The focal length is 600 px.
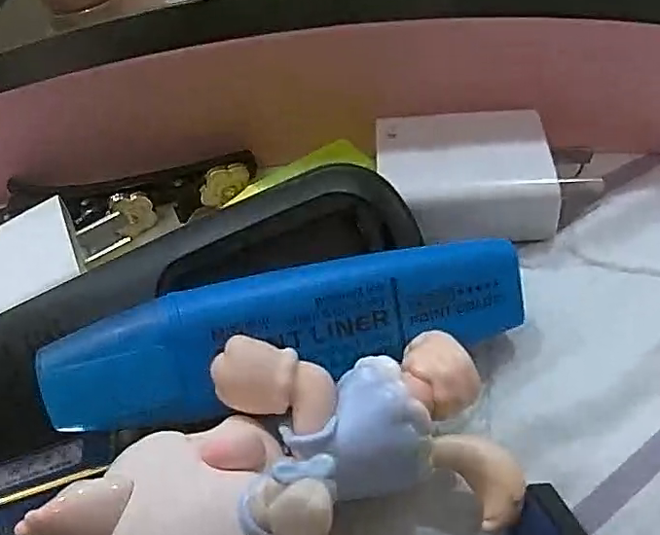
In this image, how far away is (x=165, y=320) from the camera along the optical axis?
110mm

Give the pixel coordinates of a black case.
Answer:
(126, 296)

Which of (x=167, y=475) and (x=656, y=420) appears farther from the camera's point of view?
(x=656, y=420)

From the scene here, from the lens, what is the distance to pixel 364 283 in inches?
4.70

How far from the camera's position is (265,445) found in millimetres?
92

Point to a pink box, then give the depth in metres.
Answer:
[324, 98], 0.168 metres

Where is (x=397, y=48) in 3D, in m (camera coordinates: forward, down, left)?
(0.154, -0.059, -0.018)

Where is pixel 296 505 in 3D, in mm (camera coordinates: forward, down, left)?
(81, 34, 5)

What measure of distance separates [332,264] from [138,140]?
93 mm

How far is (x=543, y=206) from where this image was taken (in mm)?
146

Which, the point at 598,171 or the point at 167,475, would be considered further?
the point at 598,171

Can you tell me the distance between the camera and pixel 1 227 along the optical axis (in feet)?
0.532

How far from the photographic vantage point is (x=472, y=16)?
14.6 centimetres

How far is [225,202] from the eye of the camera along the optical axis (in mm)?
175

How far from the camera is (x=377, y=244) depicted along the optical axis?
136 mm

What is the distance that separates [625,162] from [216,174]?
0.404 ft

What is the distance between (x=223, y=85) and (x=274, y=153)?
0.028 m

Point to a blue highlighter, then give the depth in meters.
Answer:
(285, 327), 0.115 meters

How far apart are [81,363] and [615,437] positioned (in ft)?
0.365
